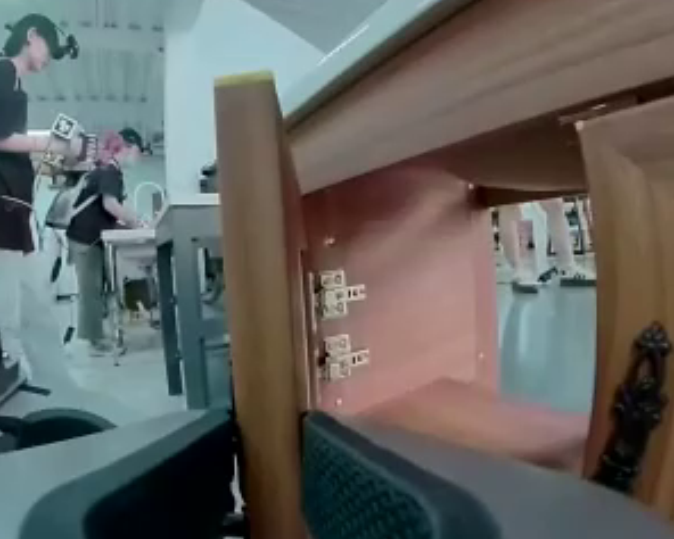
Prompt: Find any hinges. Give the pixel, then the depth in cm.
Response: (335, 299), 39.3 cm

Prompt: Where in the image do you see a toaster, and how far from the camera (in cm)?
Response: I don't see a toaster.

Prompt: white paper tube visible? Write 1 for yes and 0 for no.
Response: 0

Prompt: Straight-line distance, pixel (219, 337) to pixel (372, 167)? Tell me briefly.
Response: Straight line: 74.9 cm.

